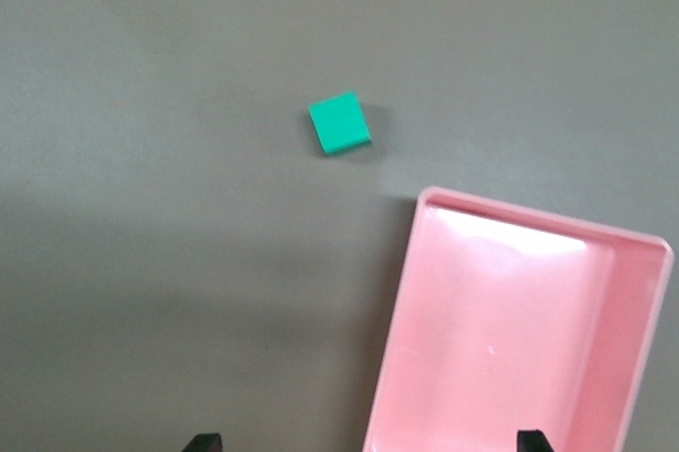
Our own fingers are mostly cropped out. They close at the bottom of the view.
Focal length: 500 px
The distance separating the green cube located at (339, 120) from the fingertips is 386 mm.
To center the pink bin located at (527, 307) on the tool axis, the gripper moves 154 mm to the right and 43 mm down.
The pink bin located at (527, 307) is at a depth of 563 mm.
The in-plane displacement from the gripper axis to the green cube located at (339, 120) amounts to 49 mm to the left and 156 mm up.
